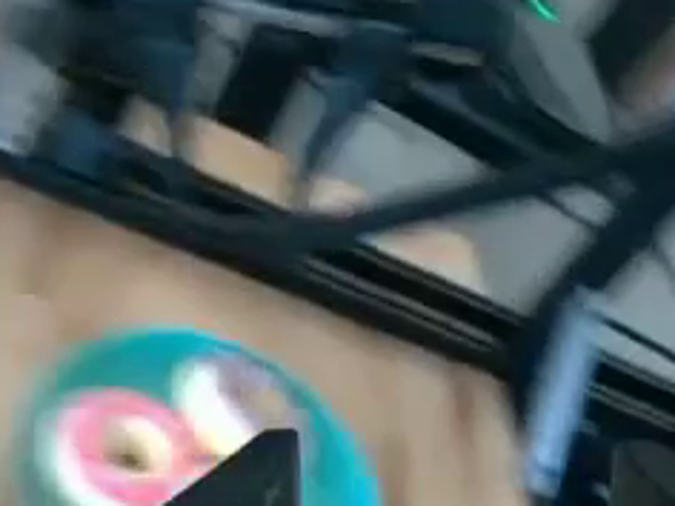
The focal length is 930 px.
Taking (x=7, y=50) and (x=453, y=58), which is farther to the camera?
(x=7, y=50)

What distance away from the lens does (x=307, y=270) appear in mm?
674

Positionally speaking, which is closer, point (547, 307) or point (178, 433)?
point (178, 433)

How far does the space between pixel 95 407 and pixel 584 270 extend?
0.369 meters

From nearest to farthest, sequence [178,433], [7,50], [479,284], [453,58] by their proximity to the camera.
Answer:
[453,58] → [178,433] → [7,50] → [479,284]

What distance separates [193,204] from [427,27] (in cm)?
32.8

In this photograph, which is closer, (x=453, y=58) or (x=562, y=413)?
(x=453, y=58)

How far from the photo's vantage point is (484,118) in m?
0.949

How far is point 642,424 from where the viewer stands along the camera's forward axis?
0.750m

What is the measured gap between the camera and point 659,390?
2.565ft

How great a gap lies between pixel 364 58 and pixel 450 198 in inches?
11.34

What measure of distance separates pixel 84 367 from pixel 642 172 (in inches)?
15.04

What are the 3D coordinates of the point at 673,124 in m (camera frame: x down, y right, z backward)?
(-0.084, 0.221, -0.601)

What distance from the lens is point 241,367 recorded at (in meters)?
0.574

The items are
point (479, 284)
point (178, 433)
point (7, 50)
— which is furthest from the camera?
point (479, 284)

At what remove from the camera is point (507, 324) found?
73.3 cm

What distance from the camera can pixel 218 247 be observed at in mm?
650

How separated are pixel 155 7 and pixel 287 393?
282 millimetres

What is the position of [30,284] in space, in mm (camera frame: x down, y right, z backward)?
(19, -180, -556)

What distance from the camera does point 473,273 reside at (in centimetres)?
78.4

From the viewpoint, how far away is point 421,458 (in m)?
0.613

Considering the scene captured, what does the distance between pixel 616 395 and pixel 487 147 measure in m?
0.327

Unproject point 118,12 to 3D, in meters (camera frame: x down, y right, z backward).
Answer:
(-0.094, -0.086, -0.378)
